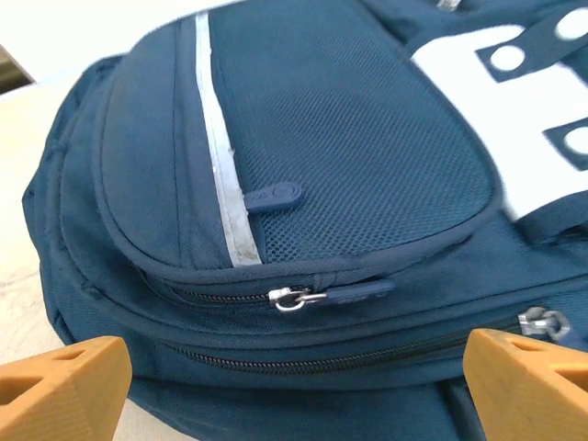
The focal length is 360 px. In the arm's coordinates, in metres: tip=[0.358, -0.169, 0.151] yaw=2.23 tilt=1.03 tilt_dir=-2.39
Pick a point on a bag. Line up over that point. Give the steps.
Bag: at (290, 195)
Spot straight below the gripper: (311, 377)
Gap right in the picture ≈ -0.002 m
Gap up in the picture ≈ 0.059 m
Picture right, in the arm's axes = (cos(yaw), sin(yaw)) = (cos(2.23), sin(2.23)) = (-0.612, 0.790)
Picture up, in the arm's axes = (-sin(yaw), cos(yaw)) = (-0.790, -0.612)
Move = gap right × picture right + gap up × picture up = -0.002 × (-0.612, 0.790) + 0.059 × (-0.790, -0.612) = (-0.045, -0.038) m
Target = tip + move = (0.358, -0.169) + (-0.045, -0.038) = (0.313, -0.207) m
Distance to move = √((-0.045)² + (-0.038)²) = 0.059 m
Already lined up (within 0.02 m)? 0.059 ≥ 0.02, so no
